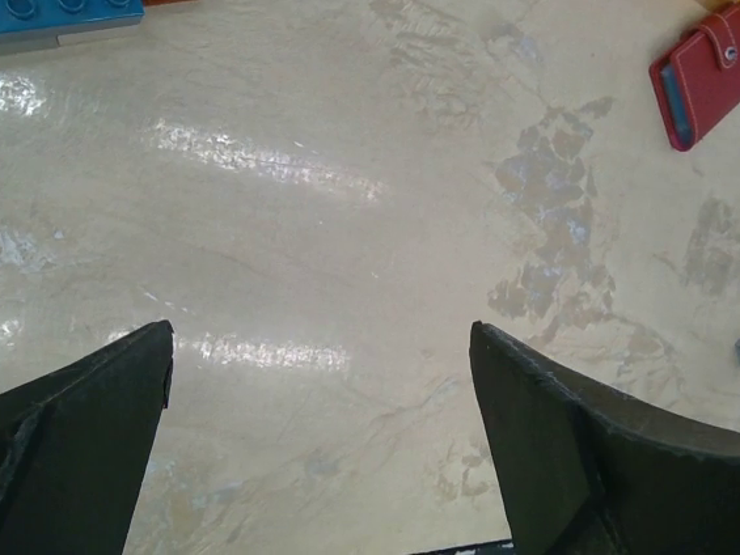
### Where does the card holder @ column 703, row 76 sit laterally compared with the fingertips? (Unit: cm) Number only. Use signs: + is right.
+27.1

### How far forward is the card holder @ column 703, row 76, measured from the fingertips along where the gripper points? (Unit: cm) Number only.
25.6

